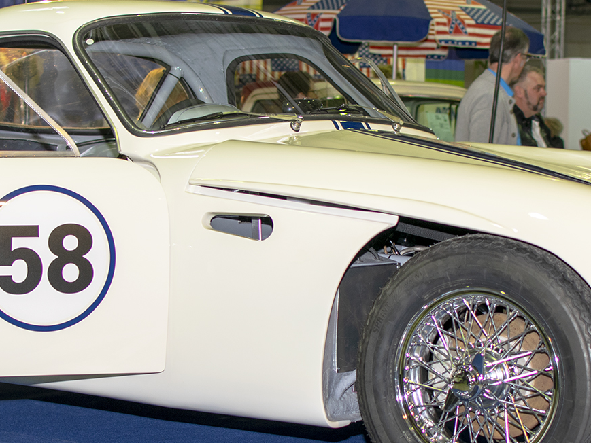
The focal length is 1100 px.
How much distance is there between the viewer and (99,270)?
3008 mm

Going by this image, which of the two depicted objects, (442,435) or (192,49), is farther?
(192,49)

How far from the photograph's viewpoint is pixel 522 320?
2.60m

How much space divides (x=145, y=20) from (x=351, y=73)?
76 cm

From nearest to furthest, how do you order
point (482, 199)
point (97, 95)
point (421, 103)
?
1. point (482, 199)
2. point (97, 95)
3. point (421, 103)

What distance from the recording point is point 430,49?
13569mm

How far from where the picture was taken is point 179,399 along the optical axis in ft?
9.99

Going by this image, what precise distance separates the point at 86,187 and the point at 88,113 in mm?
773

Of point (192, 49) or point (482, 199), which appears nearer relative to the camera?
point (482, 199)

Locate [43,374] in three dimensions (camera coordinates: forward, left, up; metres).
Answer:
(3.04, 0.70, -0.43)

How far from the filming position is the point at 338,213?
275 centimetres

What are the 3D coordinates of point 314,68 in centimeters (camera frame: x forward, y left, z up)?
(375, -6, 52)

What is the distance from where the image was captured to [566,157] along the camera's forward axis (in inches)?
136

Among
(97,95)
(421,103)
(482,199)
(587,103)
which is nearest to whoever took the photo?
(482,199)

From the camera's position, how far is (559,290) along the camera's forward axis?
8.11 feet

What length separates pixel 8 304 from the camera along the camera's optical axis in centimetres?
304

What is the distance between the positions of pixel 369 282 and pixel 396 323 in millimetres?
369

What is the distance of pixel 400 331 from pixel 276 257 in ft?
1.26

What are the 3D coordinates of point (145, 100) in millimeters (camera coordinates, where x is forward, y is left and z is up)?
(3366, 461, 371)

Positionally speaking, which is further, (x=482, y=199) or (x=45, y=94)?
(x=45, y=94)

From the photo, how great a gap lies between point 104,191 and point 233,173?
371 millimetres

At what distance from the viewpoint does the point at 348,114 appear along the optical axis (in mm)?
3596

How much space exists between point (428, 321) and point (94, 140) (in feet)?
5.00
